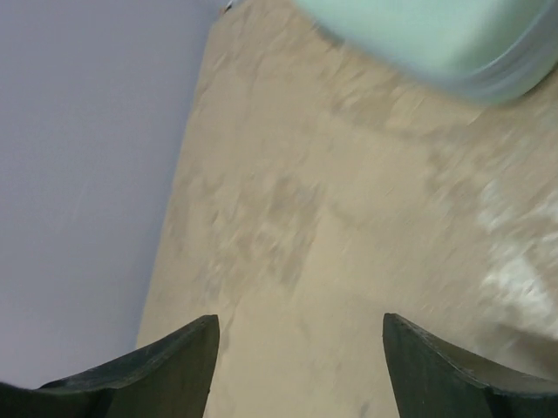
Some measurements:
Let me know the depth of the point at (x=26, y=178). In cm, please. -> 53.6cm.
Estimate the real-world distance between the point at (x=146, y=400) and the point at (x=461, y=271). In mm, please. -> 139mm.
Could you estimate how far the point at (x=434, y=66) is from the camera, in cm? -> 14.6cm.
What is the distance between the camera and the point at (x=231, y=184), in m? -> 0.410m.
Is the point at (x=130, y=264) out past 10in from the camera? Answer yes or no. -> Yes.
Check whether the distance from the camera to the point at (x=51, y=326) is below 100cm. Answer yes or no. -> Yes.
